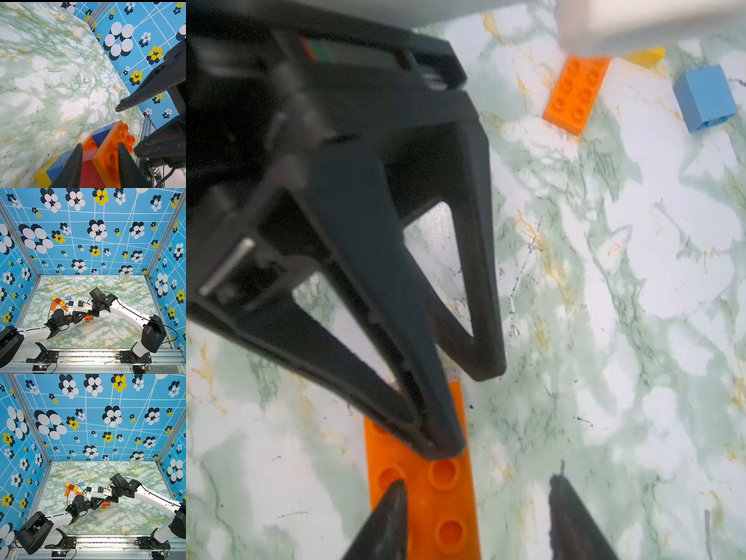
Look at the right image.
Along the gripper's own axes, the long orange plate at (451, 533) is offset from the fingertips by 0.4 inches left, 0.8 inches down and 0.2 inches forward.
